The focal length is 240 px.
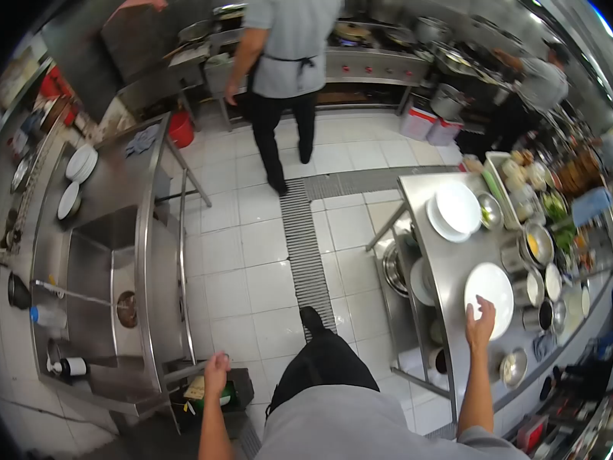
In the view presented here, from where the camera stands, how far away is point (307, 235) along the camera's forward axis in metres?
1.55

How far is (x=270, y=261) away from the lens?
145.2 centimetres

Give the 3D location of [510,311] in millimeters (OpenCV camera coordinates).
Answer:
(677, 261, 529)

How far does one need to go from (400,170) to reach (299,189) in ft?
2.73

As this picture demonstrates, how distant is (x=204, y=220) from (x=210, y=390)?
129.9 centimetres

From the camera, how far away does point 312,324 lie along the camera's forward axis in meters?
1.34

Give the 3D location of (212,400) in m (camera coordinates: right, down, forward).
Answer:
(-0.232, 0.400, 0.419)

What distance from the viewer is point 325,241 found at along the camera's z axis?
1532 mm

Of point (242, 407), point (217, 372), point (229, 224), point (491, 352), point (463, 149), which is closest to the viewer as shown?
point (217, 372)

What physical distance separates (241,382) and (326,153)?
1639mm

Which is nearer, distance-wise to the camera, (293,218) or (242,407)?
(242,407)

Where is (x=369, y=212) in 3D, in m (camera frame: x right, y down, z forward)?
(0.438, -0.122, 1.599)

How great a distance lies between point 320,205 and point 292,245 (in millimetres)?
335

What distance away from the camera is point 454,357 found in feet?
1.75

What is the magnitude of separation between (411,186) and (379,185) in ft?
3.10

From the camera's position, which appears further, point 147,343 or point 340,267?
point 340,267

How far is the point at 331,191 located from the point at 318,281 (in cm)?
64.0

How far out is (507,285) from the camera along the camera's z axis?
22.27 inches

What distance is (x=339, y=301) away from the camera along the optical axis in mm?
1395

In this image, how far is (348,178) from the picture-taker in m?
1.69

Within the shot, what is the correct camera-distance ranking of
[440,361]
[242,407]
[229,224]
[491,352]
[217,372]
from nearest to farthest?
[217,372], [491,352], [440,361], [242,407], [229,224]

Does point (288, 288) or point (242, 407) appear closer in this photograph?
point (242, 407)

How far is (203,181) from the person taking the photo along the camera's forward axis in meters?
1.72
